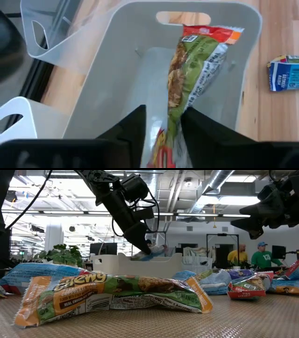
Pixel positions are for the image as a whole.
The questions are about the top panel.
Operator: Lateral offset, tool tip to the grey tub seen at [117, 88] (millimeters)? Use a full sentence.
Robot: In the left-right direction, the grey tub seen at [117, 88] is displaced from the claw by 52 millimeters left.
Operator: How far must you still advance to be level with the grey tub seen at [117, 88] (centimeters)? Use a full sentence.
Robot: Projected onto the approach axis, the distance from the fingertips to the grey tub seen at [117, 88] comes to 8.2 centimeters.
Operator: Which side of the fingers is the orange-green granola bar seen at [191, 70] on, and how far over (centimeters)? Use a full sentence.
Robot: For the fingers to line up with the orange-green granola bar seen at [191, 70], the hand should shift 1.4 centimeters right.
